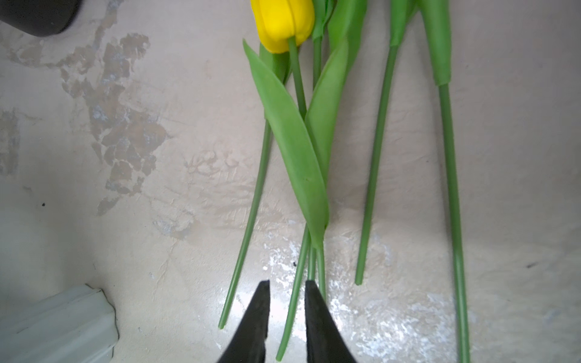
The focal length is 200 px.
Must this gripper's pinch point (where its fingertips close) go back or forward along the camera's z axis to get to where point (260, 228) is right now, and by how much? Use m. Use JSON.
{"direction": "forward", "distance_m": 0.068}

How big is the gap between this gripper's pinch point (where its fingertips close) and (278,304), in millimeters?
75

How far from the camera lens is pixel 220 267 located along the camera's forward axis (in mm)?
172

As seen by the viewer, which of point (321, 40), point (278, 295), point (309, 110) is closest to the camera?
point (309, 110)

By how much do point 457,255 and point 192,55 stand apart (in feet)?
0.797

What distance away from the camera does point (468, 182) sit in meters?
0.124

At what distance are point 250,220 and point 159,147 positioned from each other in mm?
110

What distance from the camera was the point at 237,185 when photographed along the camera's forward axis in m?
0.167

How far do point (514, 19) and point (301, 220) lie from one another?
6.73 inches

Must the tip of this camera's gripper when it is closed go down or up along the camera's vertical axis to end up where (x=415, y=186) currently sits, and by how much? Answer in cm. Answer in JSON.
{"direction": "up", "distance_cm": 4.6}

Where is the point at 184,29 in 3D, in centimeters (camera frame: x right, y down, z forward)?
(-9.2, -12.5, 18.1)

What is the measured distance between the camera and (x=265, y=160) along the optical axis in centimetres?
15.9

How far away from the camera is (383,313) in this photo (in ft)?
0.451

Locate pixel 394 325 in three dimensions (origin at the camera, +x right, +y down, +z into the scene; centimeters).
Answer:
(7.1, 9.1, 13.6)

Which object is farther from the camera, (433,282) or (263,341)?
(433,282)

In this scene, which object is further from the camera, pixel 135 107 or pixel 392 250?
pixel 135 107

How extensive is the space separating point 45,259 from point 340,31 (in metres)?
0.375

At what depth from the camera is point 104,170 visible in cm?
21.0

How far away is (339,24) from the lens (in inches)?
4.70

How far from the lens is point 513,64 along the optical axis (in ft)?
0.388

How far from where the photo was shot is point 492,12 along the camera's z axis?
12.1 centimetres

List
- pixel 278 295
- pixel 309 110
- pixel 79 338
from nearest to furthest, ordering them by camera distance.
pixel 309 110 < pixel 278 295 < pixel 79 338

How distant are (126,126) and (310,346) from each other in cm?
23.5

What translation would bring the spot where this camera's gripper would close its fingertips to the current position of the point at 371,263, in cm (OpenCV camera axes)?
(5.8, 0.4, 4.5)

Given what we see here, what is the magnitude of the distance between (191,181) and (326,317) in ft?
0.498

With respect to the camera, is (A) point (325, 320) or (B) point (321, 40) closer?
(A) point (325, 320)

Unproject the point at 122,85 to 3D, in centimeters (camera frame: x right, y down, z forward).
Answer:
(-16.4, -8.7, 20.3)
